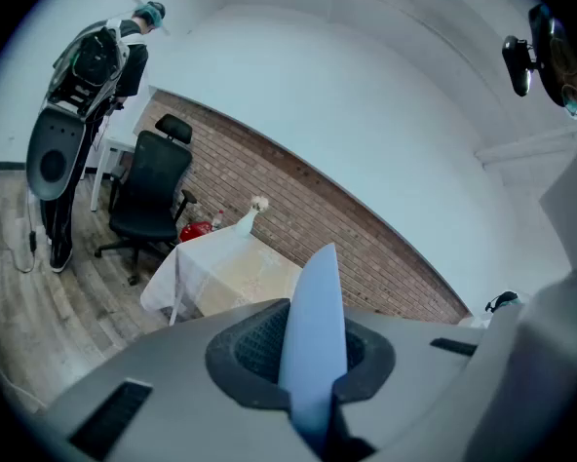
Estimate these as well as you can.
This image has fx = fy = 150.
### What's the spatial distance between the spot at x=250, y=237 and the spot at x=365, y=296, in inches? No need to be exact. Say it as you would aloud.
fifty inches

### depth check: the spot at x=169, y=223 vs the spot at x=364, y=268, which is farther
the spot at x=364, y=268

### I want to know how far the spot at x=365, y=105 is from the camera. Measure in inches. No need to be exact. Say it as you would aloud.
thirty-six inches

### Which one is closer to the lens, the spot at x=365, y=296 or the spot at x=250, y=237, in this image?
the spot at x=250, y=237

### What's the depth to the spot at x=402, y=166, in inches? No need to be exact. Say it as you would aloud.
thirty-nine inches

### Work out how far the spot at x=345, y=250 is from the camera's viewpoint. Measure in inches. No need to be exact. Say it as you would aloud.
fifty inches

